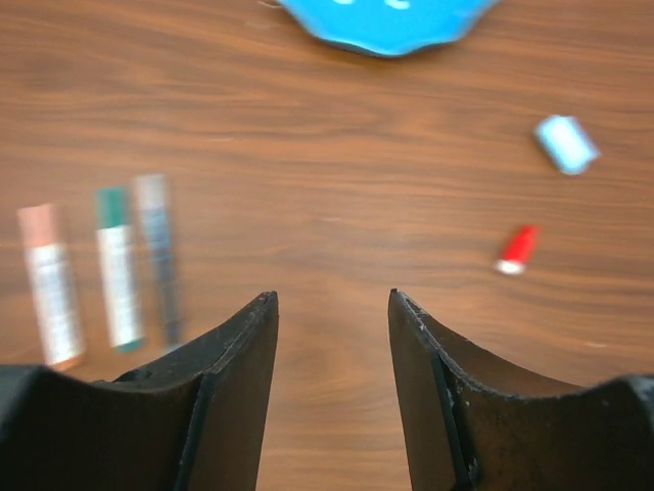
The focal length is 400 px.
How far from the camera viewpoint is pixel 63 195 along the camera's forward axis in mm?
303

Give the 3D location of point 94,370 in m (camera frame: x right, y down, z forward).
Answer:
(-0.179, 0.089, 0.296)

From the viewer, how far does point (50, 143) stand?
1.001ft

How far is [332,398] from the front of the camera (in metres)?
0.303

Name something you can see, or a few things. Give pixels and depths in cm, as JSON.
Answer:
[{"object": "red cap", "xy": [517, 249], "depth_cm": 30.5}, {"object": "light blue cap", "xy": [564, 142], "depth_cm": 30.7}]

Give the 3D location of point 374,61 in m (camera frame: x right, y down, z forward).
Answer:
(0.032, -0.152, 0.321)

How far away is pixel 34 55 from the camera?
30.9cm

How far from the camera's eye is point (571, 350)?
12.32 inches

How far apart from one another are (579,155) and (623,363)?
0.167 meters

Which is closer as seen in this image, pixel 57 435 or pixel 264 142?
pixel 57 435

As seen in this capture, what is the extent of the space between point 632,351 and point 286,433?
278 millimetres

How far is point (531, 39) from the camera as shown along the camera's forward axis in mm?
328

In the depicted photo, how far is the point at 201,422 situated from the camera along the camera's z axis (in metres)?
0.067

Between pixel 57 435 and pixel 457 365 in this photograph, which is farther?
pixel 457 365

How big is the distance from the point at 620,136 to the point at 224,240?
33.1cm

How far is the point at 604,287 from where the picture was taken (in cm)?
31.7

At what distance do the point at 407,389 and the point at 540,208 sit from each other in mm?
263

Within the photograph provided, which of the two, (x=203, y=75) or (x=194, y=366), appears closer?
(x=194, y=366)
